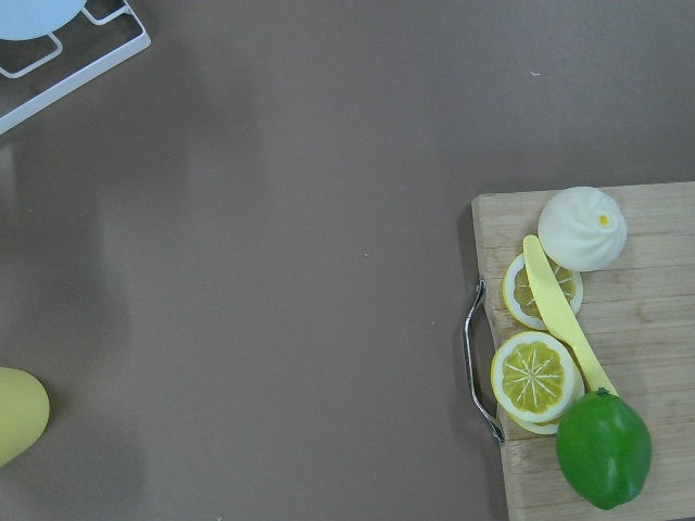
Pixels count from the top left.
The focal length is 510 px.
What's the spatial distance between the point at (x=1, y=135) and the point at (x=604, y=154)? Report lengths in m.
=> 0.443
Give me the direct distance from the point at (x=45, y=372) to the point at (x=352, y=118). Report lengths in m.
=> 0.277
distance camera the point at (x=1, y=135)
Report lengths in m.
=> 0.359
